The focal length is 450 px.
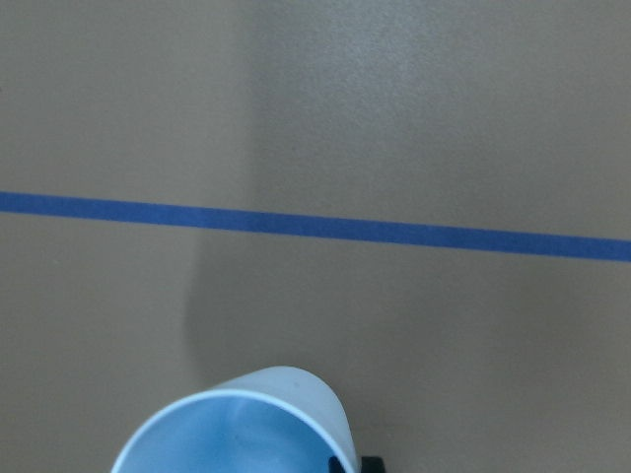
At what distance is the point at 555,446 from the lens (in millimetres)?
210

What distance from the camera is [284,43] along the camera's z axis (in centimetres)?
22.4

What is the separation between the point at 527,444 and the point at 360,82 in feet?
0.619

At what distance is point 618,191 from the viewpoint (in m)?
0.213

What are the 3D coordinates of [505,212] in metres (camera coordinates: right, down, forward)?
(0.090, -0.011, 0.215)

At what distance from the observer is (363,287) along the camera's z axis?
0.712 ft

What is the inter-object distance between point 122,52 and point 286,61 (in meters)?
0.083

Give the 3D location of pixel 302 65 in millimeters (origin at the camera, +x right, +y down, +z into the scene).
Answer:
(-7, -83, 223)

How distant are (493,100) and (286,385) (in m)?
0.162

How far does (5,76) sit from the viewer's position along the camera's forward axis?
0.230m

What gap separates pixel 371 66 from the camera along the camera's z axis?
0.726 feet

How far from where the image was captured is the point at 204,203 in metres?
0.222

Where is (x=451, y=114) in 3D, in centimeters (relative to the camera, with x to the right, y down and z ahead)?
(6.5, -5.8, 21.8)

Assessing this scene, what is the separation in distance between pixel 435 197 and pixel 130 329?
16.1 centimetres

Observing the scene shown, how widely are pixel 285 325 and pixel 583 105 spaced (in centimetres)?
17.6

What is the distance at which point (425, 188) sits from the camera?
21.8 cm

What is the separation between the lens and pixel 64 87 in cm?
22.8

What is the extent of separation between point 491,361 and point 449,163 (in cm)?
9.5
